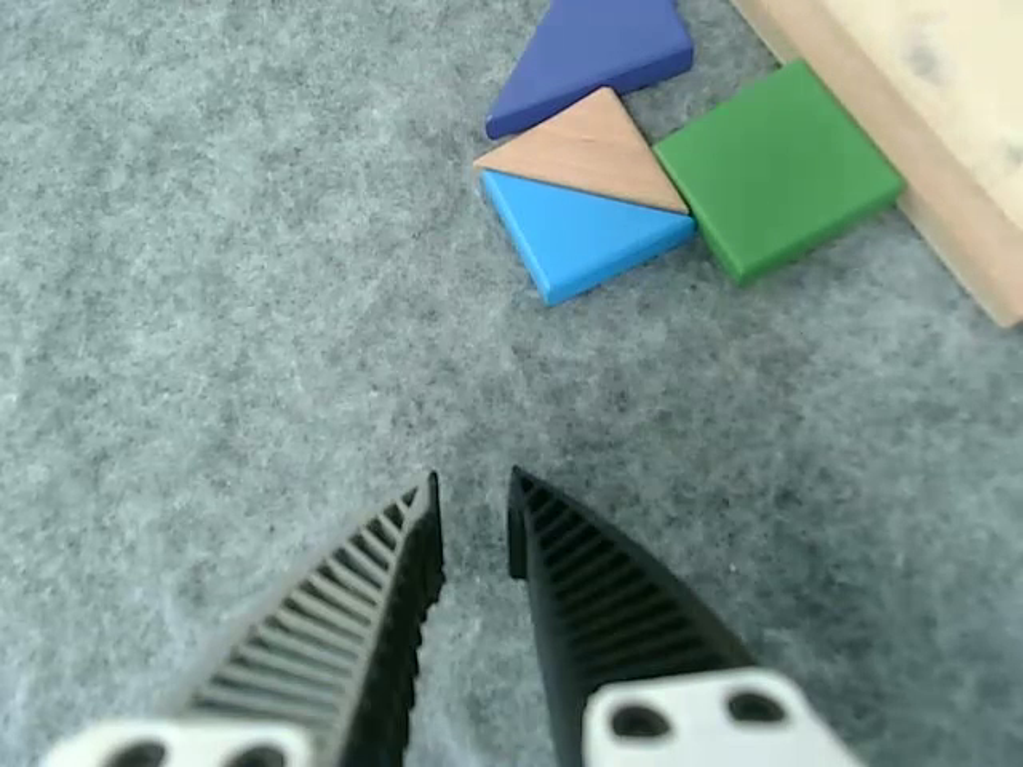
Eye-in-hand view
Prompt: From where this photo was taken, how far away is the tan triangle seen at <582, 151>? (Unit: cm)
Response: 15.5 centimeters

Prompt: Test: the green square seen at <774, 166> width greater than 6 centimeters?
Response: No

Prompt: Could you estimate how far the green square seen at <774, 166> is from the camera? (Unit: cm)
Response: 14.6 centimeters

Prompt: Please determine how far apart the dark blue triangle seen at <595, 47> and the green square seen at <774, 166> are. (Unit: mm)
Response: 49 millimeters

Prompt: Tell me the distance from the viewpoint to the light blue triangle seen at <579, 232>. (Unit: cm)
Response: 15.1 centimeters

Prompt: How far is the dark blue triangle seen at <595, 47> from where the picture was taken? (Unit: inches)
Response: 6.4 inches

